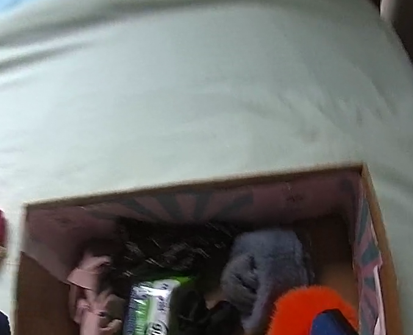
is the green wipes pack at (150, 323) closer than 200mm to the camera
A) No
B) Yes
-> A) No
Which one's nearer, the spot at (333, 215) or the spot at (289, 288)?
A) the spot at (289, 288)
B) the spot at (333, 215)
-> A) the spot at (289, 288)
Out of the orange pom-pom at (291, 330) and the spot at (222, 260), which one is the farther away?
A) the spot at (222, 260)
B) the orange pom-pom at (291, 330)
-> A) the spot at (222, 260)
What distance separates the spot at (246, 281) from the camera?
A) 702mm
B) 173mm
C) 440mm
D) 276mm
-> D) 276mm
